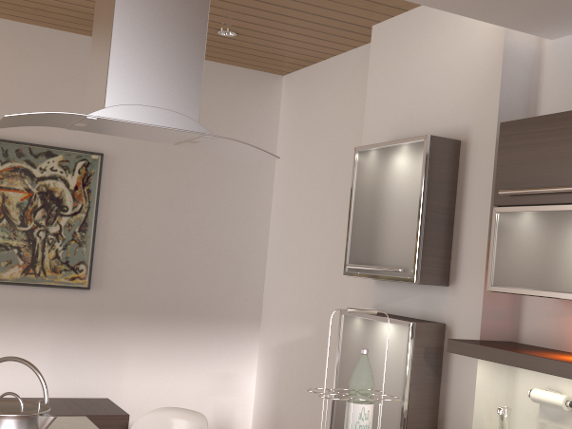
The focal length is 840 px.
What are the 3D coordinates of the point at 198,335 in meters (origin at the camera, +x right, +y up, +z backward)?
(-0.54, -0.75, -5.25)

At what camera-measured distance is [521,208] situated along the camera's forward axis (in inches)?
110

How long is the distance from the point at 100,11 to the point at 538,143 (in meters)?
1.43

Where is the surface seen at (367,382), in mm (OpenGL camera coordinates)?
(262, -541, -2694)

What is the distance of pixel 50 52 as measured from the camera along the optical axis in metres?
4.92

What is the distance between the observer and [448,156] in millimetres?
3386

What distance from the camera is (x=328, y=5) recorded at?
3946 millimetres

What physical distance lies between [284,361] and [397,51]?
6.73 ft

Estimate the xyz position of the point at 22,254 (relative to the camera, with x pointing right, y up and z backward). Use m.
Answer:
(-1.47, -0.23, -4.82)

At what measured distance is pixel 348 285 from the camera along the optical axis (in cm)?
444

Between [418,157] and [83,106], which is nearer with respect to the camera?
[418,157]

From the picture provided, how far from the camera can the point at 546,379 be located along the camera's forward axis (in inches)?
119

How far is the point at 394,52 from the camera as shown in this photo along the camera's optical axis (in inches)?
156

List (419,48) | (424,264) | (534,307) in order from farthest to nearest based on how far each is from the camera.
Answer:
(419,48) → (424,264) → (534,307)

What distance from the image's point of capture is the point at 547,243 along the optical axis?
2.66m

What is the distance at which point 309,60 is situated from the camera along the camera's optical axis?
16.5ft

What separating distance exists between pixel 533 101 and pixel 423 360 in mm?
1112

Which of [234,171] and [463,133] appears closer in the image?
[463,133]

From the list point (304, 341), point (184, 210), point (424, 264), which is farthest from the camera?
point (184, 210)

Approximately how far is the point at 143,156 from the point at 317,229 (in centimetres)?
116

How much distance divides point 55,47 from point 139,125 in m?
2.98

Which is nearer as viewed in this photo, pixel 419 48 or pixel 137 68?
pixel 137 68

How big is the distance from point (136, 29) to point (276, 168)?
10.8 ft
